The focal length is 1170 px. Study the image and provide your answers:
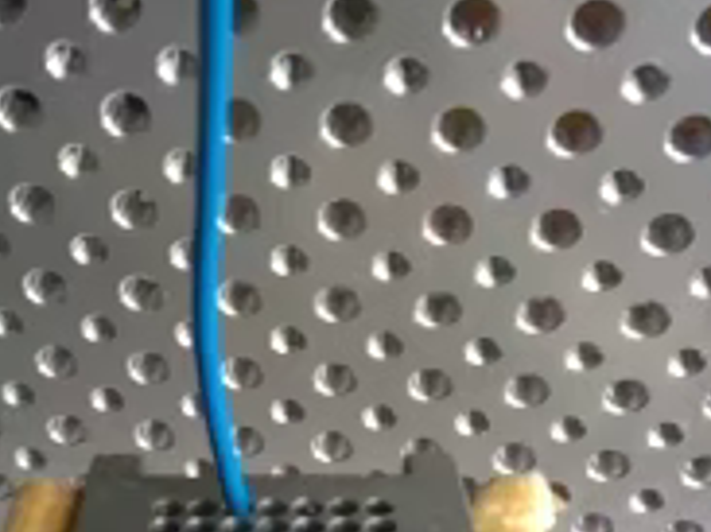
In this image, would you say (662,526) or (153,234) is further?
(662,526)

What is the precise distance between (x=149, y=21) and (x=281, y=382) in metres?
0.083

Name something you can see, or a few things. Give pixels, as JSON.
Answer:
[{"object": "blue cable", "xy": [211, 188]}]

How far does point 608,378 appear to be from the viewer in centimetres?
24.3

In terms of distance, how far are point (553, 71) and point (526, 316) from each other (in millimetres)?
54

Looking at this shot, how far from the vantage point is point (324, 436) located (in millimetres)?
258

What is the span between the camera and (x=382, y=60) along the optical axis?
204 millimetres

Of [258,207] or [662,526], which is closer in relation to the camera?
[258,207]

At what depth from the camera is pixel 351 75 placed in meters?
0.207

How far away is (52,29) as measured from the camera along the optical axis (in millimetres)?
203

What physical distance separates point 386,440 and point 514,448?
1.12 inches

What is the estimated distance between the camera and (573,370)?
0.242 metres

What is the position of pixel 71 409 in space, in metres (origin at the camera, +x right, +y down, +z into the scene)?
(-0.063, 0.032, 0.254)

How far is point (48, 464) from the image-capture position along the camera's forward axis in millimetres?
264

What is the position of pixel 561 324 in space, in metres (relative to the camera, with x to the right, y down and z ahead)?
(0.041, 0.012, 0.236)

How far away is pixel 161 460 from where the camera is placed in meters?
0.262

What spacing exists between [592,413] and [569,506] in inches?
1.13

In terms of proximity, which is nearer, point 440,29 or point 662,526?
point 440,29
